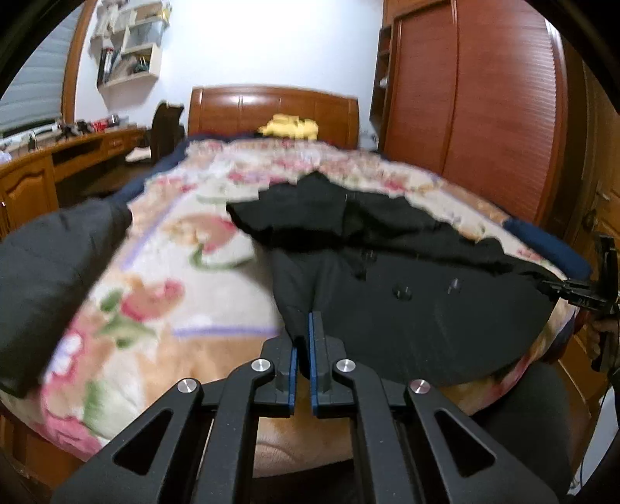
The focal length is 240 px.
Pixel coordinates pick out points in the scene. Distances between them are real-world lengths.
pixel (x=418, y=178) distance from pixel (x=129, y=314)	41.9 inches
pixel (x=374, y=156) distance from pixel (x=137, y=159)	62.5 inches
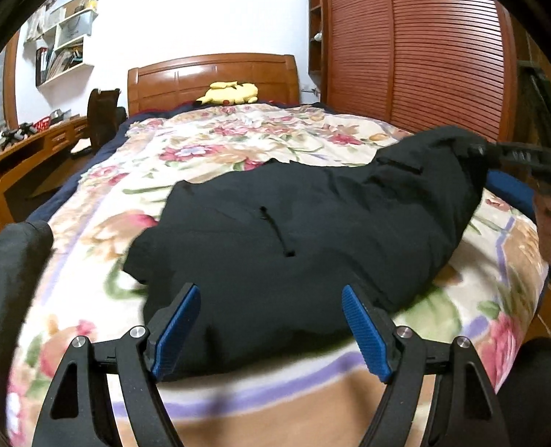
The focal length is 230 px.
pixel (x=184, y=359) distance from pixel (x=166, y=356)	2.5 inches
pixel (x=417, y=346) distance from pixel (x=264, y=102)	68.2 inches
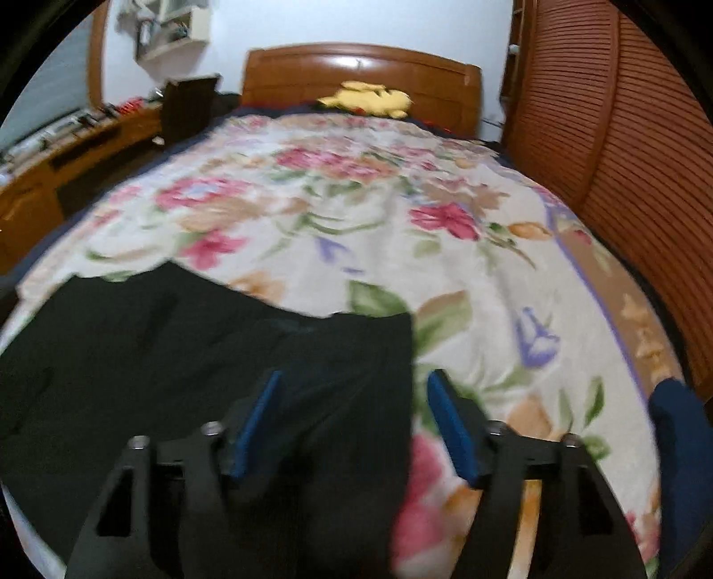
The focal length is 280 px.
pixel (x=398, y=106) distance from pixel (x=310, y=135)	20.4 inches
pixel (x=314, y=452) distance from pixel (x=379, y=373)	3.1 inches
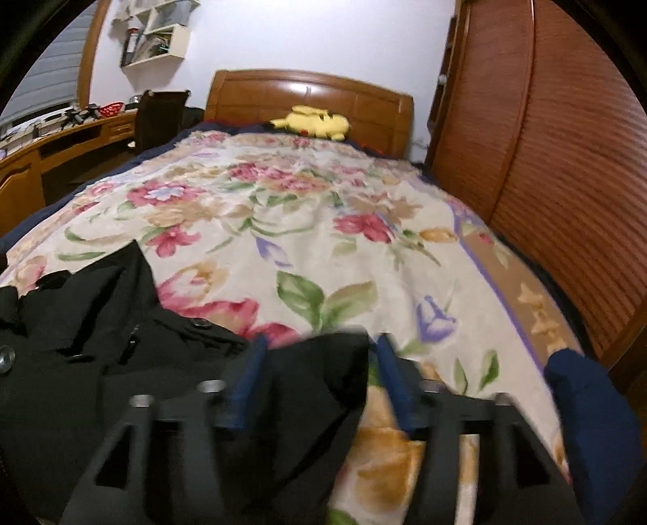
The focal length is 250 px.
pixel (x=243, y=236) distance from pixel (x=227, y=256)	2.7 inches
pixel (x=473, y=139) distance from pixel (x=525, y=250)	23.4 inches
